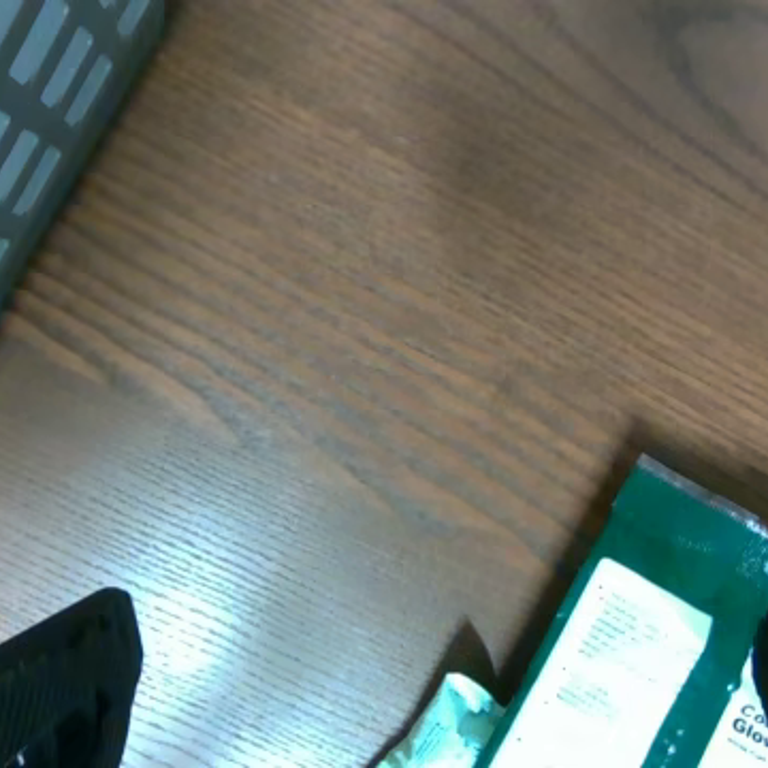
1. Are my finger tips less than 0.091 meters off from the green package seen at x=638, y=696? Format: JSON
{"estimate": false}
